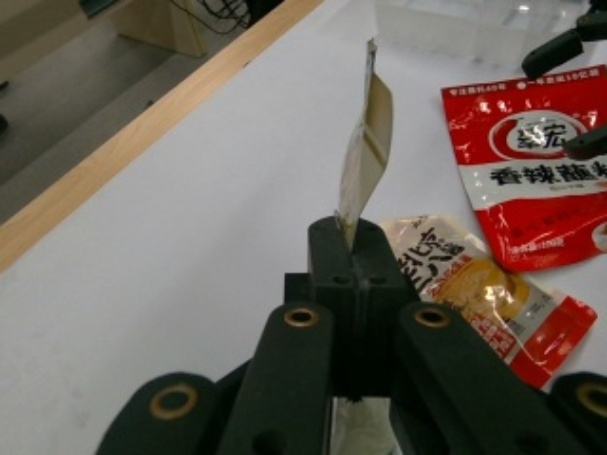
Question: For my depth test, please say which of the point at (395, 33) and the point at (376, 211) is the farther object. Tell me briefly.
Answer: It's the point at (395, 33).

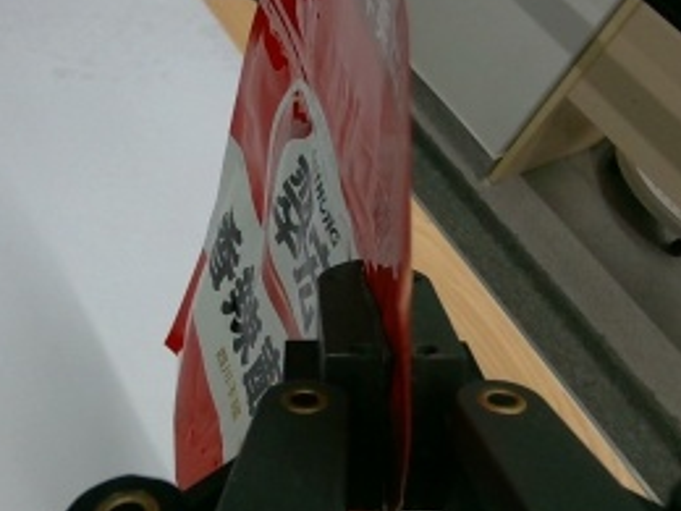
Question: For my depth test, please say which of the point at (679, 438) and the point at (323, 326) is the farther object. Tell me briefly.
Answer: It's the point at (679, 438).

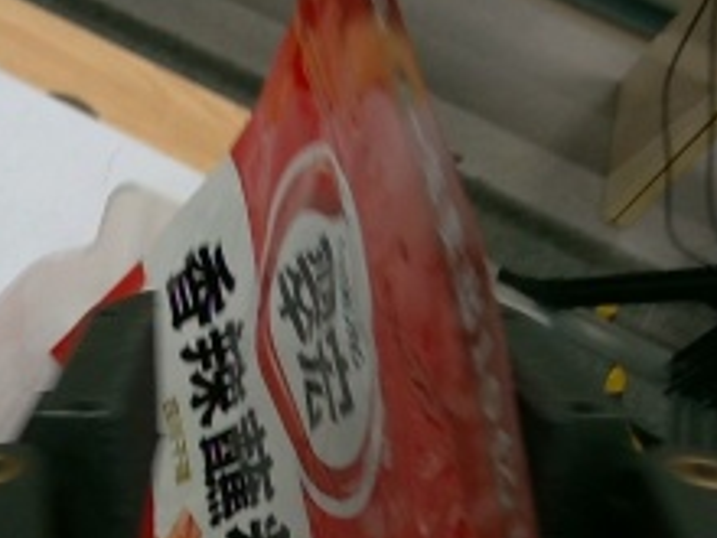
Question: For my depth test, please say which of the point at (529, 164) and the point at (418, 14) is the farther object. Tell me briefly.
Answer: It's the point at (418, 14).

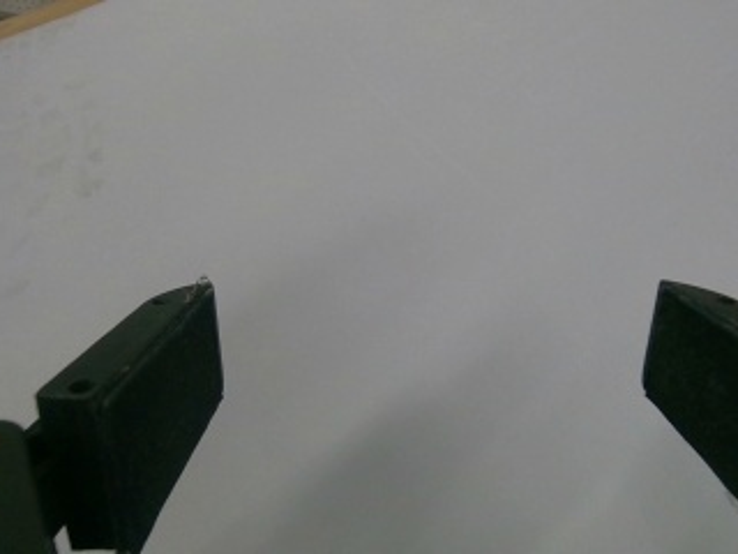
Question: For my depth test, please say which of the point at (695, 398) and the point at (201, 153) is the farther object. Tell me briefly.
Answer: It's the point at (201, 153).

